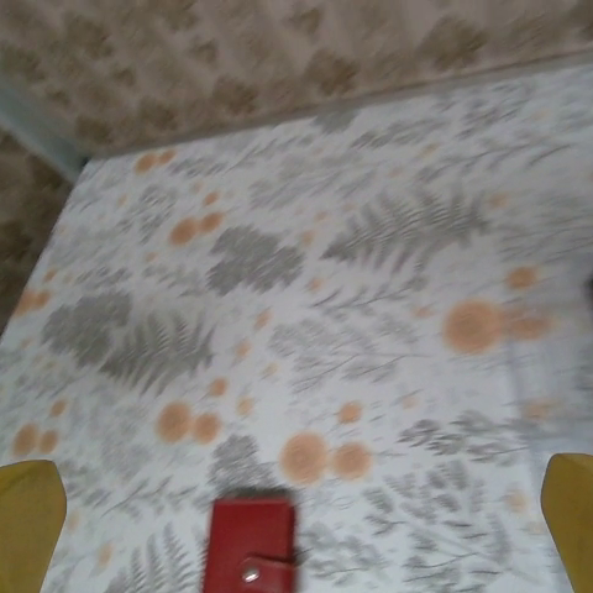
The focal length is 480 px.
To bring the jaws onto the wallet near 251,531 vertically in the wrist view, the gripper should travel ten inches down.
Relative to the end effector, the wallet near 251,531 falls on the left.
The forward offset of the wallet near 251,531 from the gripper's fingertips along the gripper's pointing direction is seven inches.
